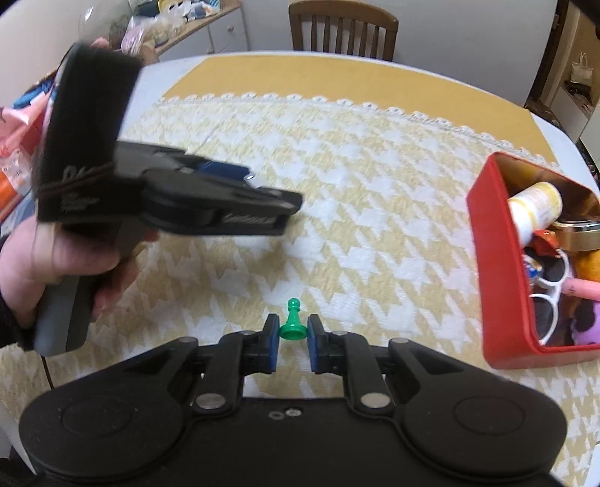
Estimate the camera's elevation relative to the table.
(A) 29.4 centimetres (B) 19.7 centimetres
B

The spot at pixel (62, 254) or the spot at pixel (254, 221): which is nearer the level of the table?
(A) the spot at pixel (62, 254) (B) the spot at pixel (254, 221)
B

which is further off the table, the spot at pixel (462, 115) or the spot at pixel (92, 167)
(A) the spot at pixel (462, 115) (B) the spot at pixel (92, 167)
B

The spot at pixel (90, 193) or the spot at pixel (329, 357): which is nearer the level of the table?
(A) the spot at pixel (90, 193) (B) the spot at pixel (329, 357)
B

